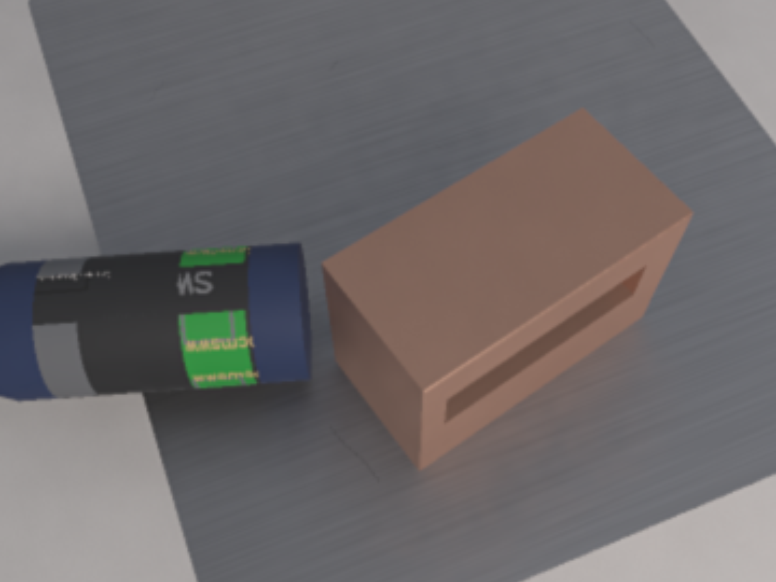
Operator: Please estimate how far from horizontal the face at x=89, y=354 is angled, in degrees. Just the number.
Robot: 51
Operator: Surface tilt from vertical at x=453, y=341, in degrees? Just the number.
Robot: 90
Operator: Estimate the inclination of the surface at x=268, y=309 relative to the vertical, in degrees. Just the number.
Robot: 65
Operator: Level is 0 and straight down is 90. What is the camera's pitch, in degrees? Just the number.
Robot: 60
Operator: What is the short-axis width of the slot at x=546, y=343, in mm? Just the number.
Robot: 18
